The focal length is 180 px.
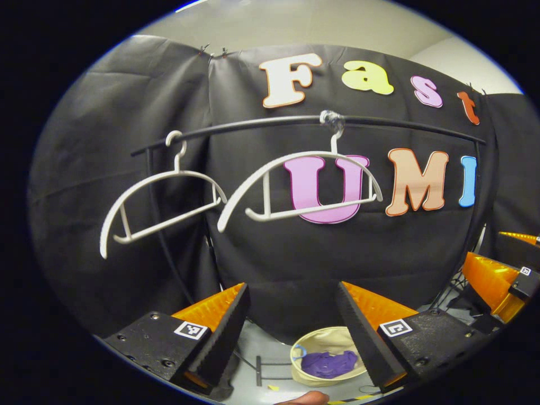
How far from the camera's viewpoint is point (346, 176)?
603 millimetres

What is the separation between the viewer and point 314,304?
0.675 metres

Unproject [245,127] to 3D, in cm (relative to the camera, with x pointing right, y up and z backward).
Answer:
(-4.4, 14.3, -27.8)

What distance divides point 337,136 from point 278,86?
52.7 centimetres

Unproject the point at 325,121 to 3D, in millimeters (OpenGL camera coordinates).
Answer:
(87, 152, -259)

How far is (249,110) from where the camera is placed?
635 millimetres

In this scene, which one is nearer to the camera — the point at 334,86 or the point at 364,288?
the point at 334,86

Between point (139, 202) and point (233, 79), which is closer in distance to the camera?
point (139, 202)

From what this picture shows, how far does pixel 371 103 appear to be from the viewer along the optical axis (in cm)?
51.7

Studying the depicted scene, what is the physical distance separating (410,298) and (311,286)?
51.9 cm

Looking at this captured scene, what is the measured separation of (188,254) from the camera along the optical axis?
606 mm

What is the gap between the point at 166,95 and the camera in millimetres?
437

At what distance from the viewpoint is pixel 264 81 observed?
60.0cm

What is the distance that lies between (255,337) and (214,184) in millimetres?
1144

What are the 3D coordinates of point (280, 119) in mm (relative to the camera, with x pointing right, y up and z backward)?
(14, 156, -269)

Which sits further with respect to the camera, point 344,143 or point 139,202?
point 344,143

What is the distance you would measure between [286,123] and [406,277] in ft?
2.763

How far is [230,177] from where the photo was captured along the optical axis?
26.61 inches

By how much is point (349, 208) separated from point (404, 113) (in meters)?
0.519

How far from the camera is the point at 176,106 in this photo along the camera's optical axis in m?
0.491

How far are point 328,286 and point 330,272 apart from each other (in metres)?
0.083
